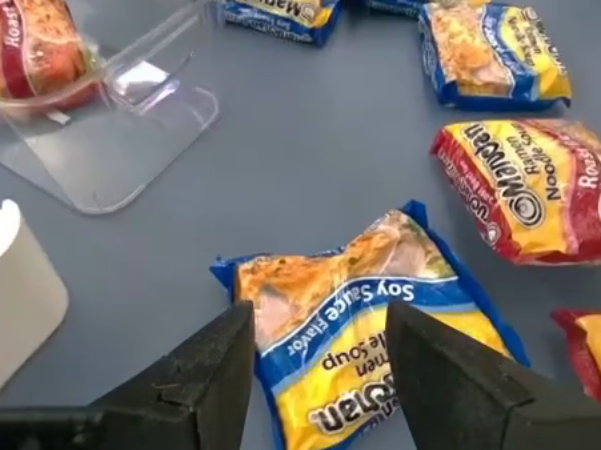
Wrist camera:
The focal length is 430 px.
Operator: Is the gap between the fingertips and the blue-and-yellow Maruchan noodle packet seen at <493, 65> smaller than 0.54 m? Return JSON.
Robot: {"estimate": true}
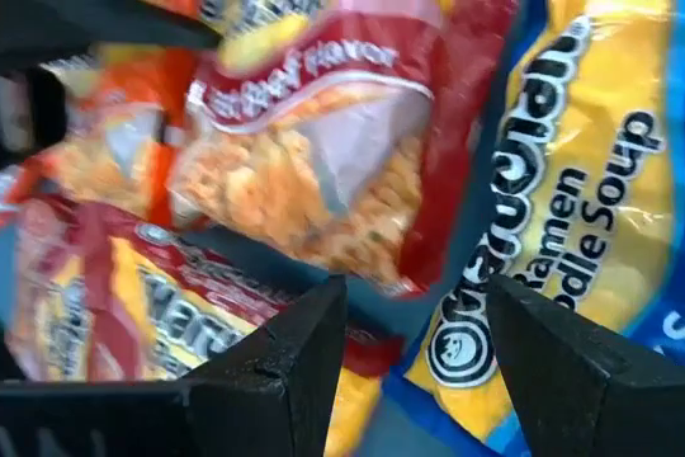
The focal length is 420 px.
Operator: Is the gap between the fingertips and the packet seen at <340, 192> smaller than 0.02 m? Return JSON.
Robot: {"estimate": false}
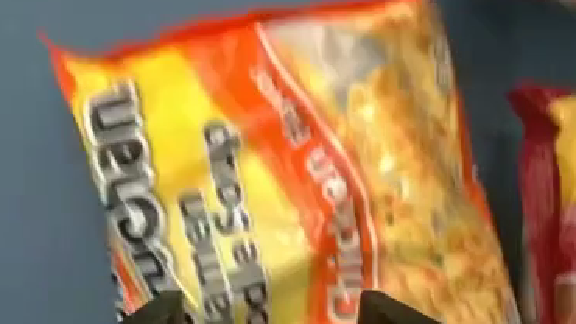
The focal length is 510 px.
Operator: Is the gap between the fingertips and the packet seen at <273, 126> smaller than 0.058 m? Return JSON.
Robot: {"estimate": true}
